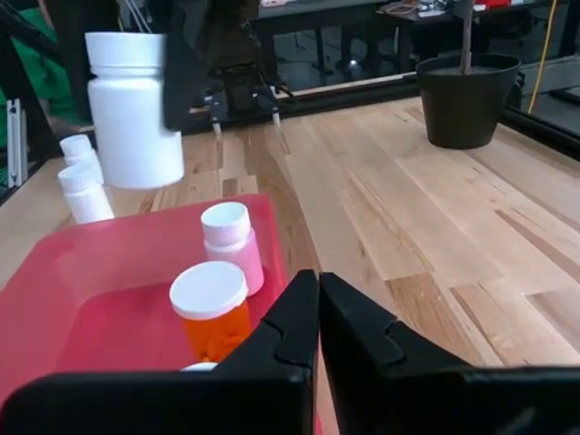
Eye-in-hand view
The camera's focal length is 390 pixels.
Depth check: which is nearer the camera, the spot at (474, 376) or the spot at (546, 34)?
spot at (474, 376)

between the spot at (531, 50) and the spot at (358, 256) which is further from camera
spot at (531, 50)

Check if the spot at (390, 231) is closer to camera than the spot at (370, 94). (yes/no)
yes

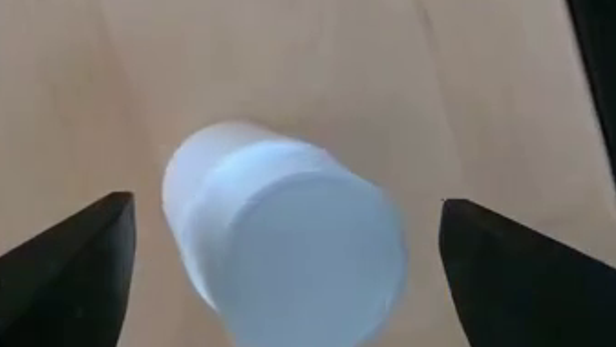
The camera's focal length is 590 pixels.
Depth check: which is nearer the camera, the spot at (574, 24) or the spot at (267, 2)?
spot at (267, 2)

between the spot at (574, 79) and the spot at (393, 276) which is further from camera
spot at (574, 79)

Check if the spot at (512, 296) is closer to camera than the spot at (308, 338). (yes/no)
yes

